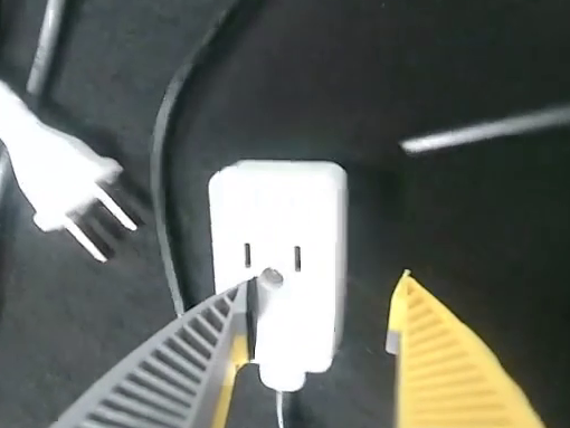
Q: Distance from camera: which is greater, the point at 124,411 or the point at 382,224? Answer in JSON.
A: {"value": "point at 382,224"}
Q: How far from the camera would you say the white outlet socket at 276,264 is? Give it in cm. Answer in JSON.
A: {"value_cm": 11.7}
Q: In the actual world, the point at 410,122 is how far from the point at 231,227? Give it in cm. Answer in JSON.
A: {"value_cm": 5.1}
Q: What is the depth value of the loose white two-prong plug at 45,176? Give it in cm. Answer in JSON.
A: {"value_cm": 12.6}
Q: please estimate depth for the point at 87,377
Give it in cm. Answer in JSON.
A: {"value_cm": 15.0}
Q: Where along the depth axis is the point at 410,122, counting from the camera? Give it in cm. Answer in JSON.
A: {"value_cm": 12.6}
